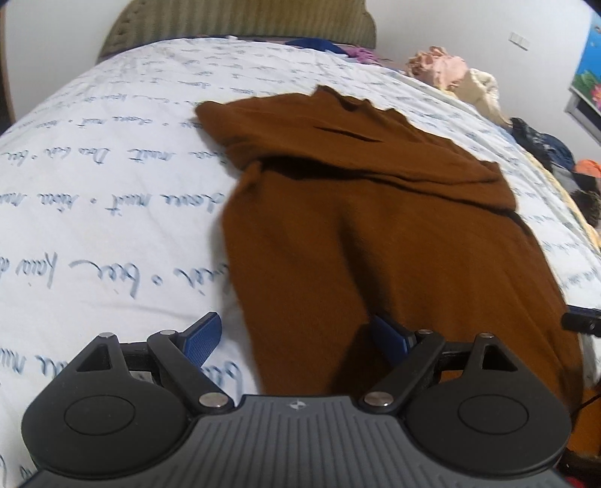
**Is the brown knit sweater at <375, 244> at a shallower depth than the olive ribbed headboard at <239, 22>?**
yes

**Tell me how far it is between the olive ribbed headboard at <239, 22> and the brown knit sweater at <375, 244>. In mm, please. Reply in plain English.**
Looks like 1392 mm.

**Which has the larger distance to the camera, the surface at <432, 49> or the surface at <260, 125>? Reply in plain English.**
It would be the surface at <432, 49>.

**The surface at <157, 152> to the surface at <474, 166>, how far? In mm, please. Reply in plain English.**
Roughly 420 mm in a straight line.

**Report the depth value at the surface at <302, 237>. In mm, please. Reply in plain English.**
It's 185 mm away.

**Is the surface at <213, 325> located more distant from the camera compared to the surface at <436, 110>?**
no

